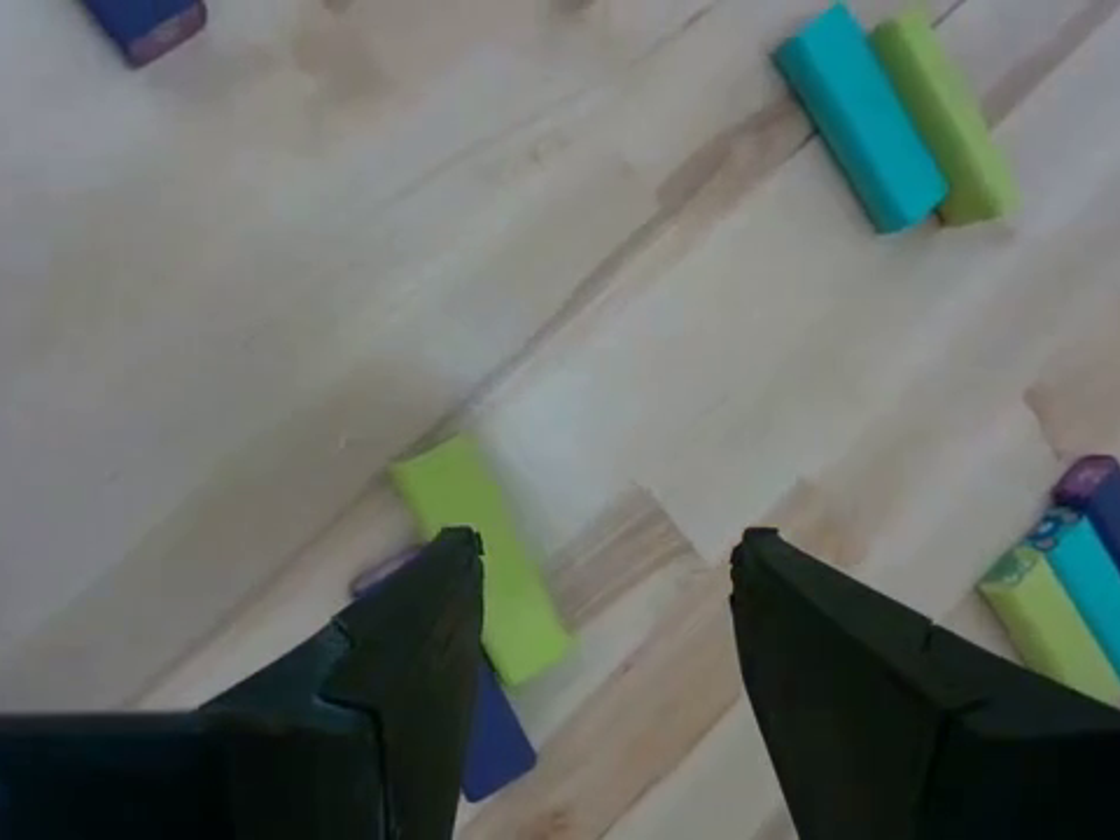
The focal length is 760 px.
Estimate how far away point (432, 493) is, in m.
0.217
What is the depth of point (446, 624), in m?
0.079
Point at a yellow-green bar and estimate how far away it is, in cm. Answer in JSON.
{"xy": [1025, 593], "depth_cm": 28.4}
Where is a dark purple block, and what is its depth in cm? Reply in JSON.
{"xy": [1097, 491], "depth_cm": 29.0}
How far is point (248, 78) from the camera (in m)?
0.209
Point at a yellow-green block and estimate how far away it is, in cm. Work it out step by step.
Location: (444, 479)
Edges: (429, 450), (542, 667)
Size in pixels = sqrt((542 - 429)**2 + (667 - 450)**2) = 245 px
Real size ~ 7.5 cm
Depth = focal length * real size / size in pixels = 760 * 7.5 / 245 = 23.3 cm
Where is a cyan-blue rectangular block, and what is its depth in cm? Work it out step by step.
Location: (827, 61)
Edges: (829, 144), (898, 101)
Size in pixels = sqrt((898 - 829)**2 + (144 - 101)**2) = 81 px
Real size ~ 2.6 cm
Depth = focal length * real size / size in pixels = 760 * 2.6 / 81 = 24.4 cm
